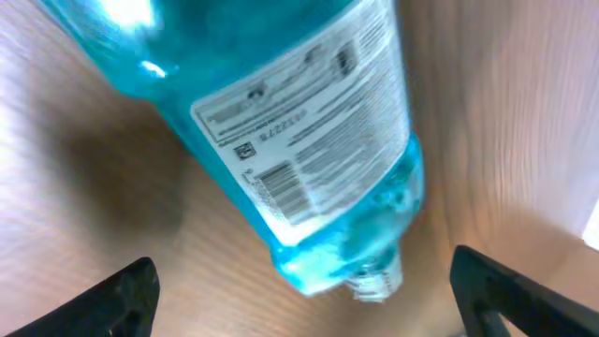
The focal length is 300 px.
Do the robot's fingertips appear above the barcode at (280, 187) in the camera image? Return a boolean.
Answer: False
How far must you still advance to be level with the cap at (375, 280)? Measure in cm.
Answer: 2.9
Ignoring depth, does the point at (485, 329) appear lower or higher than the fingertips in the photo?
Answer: Lower
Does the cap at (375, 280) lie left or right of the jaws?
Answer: right
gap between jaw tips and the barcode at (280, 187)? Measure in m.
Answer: 0.033
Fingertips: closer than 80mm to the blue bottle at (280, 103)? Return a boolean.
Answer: True
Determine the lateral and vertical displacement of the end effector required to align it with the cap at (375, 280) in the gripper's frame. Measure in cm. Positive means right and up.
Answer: 3.5, -2.9
